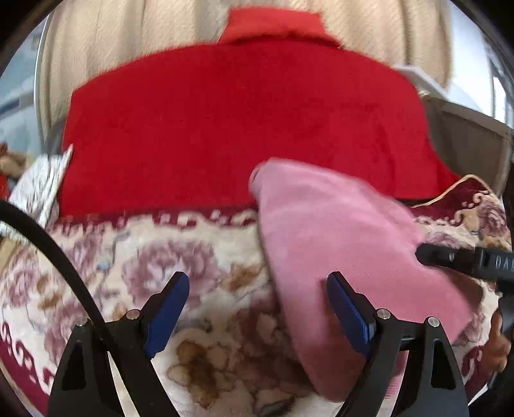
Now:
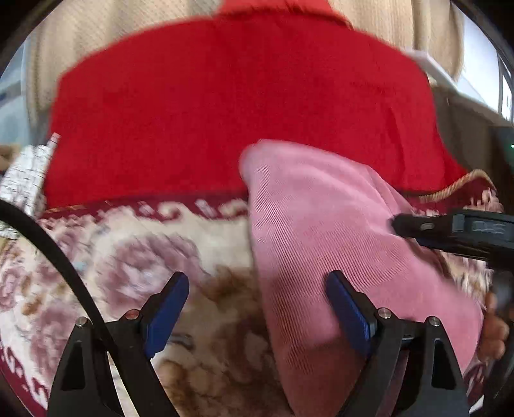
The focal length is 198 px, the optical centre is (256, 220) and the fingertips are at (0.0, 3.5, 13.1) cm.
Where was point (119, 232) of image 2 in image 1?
[139, 237]
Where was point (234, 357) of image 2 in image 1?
[248, 335]
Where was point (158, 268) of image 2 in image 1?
[178, 266]
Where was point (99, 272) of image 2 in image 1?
[120, 270]
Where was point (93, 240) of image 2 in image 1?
[113, 243]
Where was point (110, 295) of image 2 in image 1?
[132, 290]
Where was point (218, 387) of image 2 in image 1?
[234, 362]
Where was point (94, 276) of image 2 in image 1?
[116, 274]
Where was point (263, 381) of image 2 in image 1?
[275, 355]
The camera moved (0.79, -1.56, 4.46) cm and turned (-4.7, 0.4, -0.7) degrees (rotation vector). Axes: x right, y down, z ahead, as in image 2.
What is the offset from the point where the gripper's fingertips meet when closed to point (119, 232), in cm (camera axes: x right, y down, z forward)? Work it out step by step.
Match in image 1: (139, 237)
Lens distortion: too large to triangulate
Depth by eye ≈ 24.0 cm
Right of the camera ≈ -20.2 cm
Down from the camera ≈ 1.7 cm
From the fingertips = (right, down, depth) − fingertips = (-20.2, 1.7, 24.0) − (0.0, 3.5, 13.1) = (-20.2, -1.8, 10.9) cm
Between the fingers? no
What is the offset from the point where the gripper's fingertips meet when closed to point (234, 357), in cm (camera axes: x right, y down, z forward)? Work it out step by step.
Match in image 1: (248, 335)
Lens distortion: too large to triangulate
Depth by eye ≈ 14.0 cm
Right of the camera ≈ -1.8 cm
Down from the camera ≈ 11.8 cm
From the fingertips = (right, down, depth) − fingertips = (-1.8, 11.8, 14.0) − (0.0, 3.5, 13.1) = (-1.8, 8.3, 0.9) cm
Between the fingers? no
